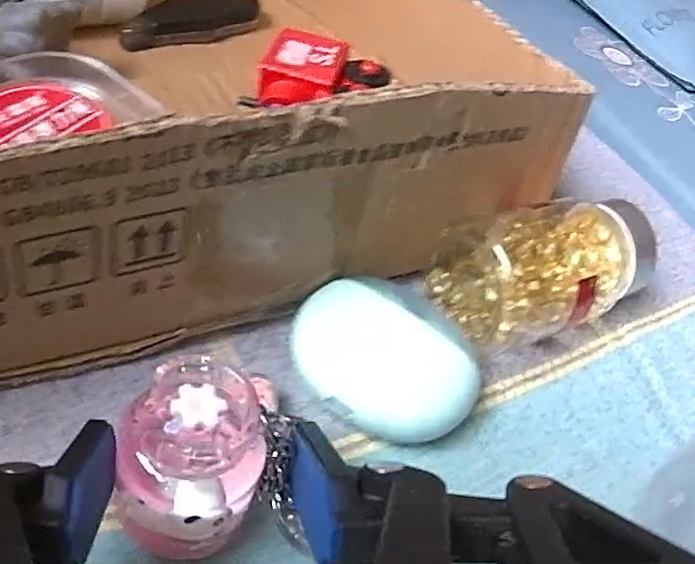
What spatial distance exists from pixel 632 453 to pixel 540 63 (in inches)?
5.65

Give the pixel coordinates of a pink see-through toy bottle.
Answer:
(189,457)

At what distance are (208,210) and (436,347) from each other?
3.05 inches

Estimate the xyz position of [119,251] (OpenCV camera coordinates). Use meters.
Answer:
(-0.056, -0.008, 0.161)

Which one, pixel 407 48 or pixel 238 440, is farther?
pixel 407 48

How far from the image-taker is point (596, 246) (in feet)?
0.783

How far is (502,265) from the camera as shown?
0.753 ft

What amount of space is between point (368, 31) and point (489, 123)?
0.499 feet

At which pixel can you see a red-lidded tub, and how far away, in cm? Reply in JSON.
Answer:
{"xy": [27, 113], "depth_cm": 17.7}

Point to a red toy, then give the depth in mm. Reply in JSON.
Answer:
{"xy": [298, 68], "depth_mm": 251}

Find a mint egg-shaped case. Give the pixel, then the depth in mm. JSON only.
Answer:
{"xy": [382, 361], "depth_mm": 192}

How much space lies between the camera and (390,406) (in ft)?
0.616

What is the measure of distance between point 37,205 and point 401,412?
0.363 feet

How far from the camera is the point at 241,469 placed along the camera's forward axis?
0.128 metres

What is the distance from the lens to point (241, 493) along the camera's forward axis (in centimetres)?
12.7

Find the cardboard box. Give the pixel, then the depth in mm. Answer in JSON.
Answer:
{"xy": [48, 229], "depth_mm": 144}

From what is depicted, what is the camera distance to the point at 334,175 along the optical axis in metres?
0.184

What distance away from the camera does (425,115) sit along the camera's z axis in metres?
0.187

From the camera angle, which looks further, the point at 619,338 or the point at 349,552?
the point at 619,338

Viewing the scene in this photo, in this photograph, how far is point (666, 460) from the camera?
0.727 feet

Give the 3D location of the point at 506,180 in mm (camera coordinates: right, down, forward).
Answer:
(56, -34, 232)
